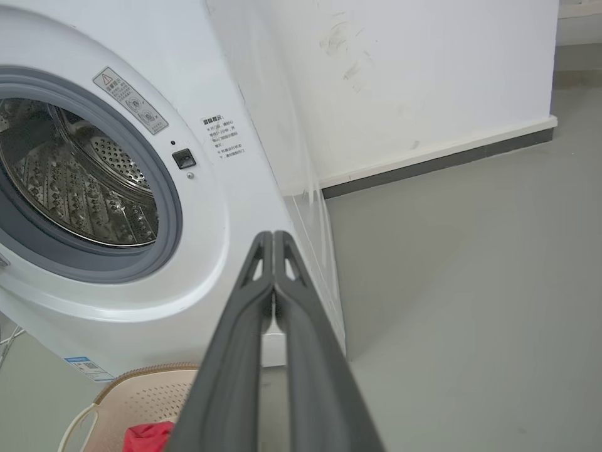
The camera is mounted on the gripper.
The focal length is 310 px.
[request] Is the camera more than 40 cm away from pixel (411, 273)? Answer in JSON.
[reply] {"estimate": true}
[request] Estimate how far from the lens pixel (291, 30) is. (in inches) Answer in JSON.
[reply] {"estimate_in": 30.7}
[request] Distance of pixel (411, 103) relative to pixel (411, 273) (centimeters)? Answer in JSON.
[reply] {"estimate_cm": 47.7}
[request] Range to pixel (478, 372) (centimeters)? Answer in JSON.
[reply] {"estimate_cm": 54.3}
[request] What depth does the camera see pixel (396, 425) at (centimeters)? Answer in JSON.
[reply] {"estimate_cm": 51.3}
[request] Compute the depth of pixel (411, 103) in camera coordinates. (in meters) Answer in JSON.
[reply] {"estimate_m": 0.890}
